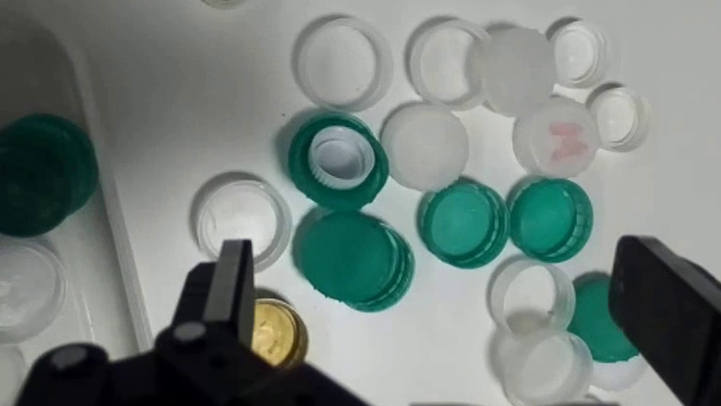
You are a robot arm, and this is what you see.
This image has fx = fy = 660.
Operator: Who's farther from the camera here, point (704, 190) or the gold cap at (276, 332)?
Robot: Point (704, 190) is the more distant one.
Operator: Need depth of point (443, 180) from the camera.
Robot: 0.299 metres from the camera.
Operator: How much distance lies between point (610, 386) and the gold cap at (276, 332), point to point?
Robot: It comes to 0.175 metres.
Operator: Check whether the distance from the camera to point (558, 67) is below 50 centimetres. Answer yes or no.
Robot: yes
